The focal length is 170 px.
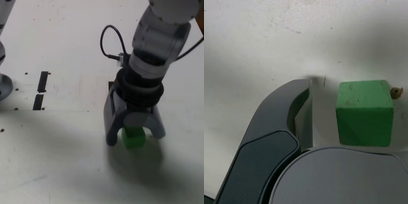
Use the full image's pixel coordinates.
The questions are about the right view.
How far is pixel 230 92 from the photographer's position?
19.0 cm

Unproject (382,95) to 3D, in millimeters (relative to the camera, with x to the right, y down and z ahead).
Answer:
(55, -4, 118)

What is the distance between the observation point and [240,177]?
61 millimetres

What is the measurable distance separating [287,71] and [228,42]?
0.061 meters

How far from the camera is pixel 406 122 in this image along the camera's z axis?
0.155 m

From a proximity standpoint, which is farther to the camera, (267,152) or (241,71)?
(241,71)

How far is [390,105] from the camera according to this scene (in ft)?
0.355

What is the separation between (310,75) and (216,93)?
0.120 meters

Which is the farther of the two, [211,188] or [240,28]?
[211,188]

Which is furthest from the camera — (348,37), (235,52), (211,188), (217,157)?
(211,188)

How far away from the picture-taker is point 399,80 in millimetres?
136

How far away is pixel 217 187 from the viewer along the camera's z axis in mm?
351

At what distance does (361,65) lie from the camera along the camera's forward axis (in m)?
0.137

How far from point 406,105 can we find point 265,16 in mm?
143

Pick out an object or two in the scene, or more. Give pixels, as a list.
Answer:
- cube (365, 112)

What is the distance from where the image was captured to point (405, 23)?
113 mm

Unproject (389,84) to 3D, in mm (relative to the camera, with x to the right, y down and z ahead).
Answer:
(71, -15, 140)

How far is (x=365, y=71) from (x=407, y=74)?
0.032 meters
